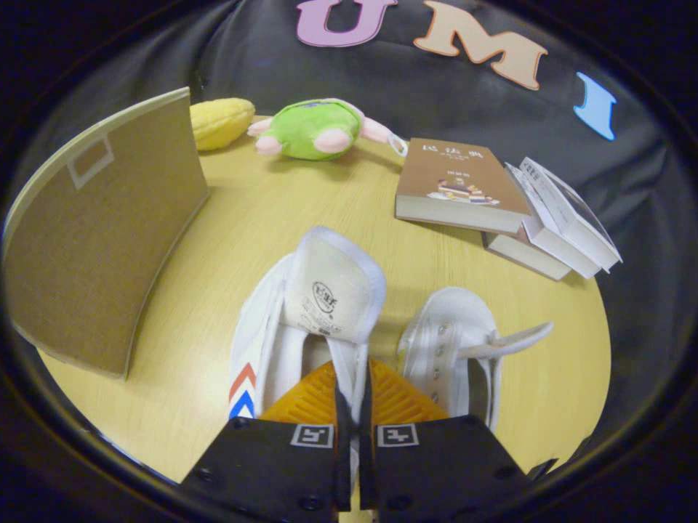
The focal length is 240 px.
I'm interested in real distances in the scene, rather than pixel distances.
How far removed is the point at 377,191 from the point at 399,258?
137mm

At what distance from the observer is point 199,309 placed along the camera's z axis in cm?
18.3

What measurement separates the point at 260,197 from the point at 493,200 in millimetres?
295

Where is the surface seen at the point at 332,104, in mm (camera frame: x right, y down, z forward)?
(-26, -262, 272)

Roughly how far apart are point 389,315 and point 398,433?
6.02 inches

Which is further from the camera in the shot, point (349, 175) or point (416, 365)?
point (349, 175)

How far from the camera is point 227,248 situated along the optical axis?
23.0 cm

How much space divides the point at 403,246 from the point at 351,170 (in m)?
0.18

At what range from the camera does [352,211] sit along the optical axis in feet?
0.97

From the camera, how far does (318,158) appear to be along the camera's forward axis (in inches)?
12.98

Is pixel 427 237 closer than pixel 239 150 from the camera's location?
Yes

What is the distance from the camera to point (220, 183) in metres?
0.29

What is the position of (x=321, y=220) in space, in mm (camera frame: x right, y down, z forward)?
(-33, -55, 276)

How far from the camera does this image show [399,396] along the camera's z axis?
0.312 feet

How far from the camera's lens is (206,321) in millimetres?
178

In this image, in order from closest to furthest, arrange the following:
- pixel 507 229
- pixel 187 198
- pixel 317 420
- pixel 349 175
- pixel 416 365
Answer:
pixel 317 420, pixel 416 365, pixel 187 198, pixel 507 229, pixel 349 175

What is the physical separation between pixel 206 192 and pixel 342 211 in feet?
0.61

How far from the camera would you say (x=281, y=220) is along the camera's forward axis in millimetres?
266

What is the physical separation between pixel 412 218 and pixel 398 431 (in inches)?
10.64

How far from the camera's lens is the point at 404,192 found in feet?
0.89

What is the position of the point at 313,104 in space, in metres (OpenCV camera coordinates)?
(-0.054, -0.261, 0.270)

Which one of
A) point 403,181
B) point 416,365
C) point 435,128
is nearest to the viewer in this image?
point 416,365

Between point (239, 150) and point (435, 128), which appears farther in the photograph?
point (435, 128)
